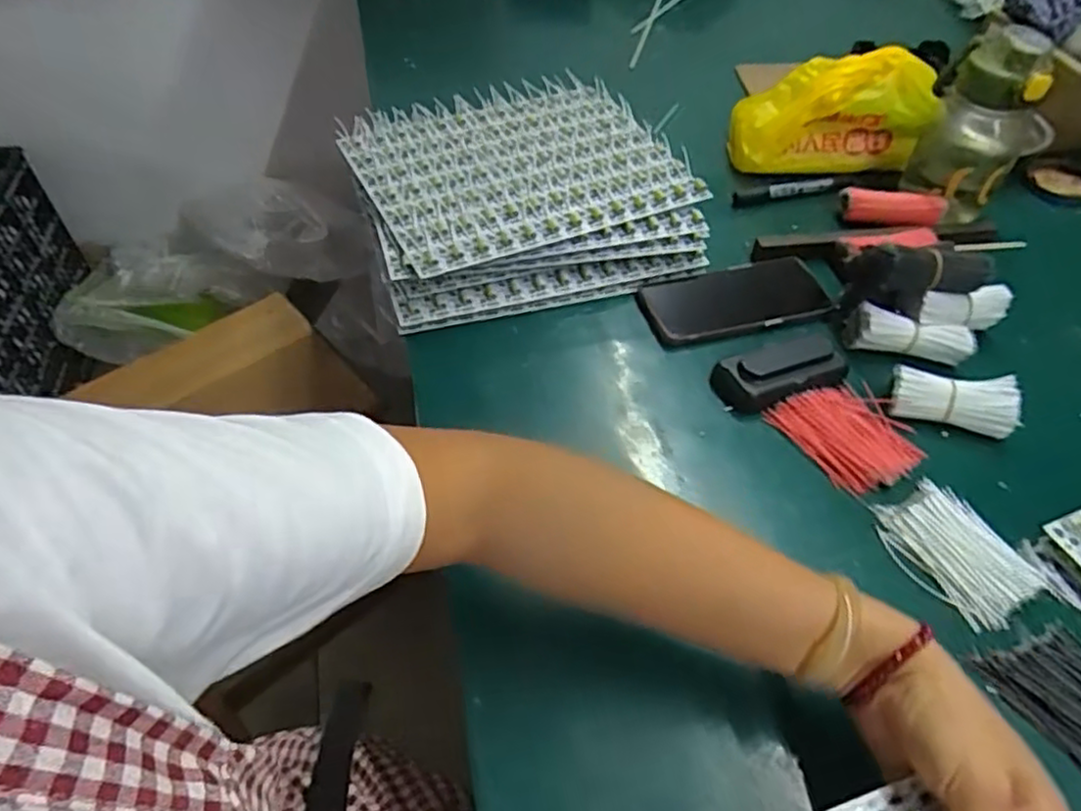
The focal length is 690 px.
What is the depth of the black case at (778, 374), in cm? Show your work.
Opposite edges: (716, 395), (840, 353)
True size ≈ 10.4 cm
Size in pixels = sqrt((840 - 716)^2 + (395 - 353)^2) = 131 px
Depth = focal length * true size / size in pixels = 690 * 10.4 / 131 = 54.8 cm
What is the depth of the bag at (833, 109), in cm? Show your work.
Opposite edges: (729, 118), (940, 106)
True size ≈ 22.6 cm
Size in pixels = sqrt((940 - 729)^2 + (118 - 106)^2) = 211 px
Depth = focal length * true size / size in pixels = 690 * 22.6 / 211 = 73.9 cm
